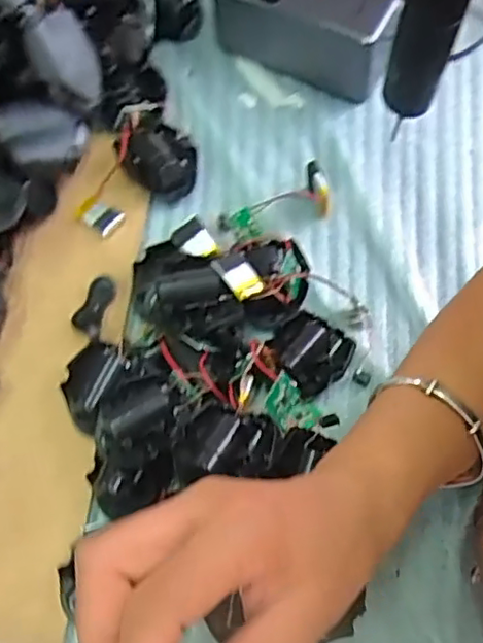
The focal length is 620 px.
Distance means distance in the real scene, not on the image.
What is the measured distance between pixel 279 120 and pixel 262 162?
4.2 centimetres

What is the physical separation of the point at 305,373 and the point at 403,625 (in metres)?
0.169

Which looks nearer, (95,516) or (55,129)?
(95,516)

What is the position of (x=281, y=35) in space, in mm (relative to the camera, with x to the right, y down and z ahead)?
(33, -193, 529)

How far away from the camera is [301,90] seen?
541 mm

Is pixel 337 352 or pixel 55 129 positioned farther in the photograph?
pixel 55 129

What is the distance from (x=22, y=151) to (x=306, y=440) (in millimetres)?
282

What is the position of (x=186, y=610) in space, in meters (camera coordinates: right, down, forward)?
(-0.018, 0.091, 0.182)

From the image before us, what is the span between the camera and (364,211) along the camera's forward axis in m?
0.477

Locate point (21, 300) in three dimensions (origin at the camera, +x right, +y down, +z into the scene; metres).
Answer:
(-0.148, -0.006, 0.459)

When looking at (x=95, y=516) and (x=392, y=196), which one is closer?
(x=95, y=516)

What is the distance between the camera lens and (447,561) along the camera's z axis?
33.9 centimetres

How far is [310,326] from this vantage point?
42.1cm

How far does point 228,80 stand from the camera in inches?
22.13

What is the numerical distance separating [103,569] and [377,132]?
0.404 metres

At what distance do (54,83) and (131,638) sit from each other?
0.411 meters

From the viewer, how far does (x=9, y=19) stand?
1.625 ft

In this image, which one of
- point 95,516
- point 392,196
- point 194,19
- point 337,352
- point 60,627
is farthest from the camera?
point 194,19

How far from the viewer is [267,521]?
0.208 metres

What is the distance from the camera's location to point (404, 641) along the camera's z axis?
320 mm

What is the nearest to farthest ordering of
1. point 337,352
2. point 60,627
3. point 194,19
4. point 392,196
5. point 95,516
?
point 60,627, point 95,516, point 337,352, point 392,196, point 194,19

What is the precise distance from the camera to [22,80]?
53.6 centimetres

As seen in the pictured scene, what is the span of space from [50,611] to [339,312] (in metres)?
0.265
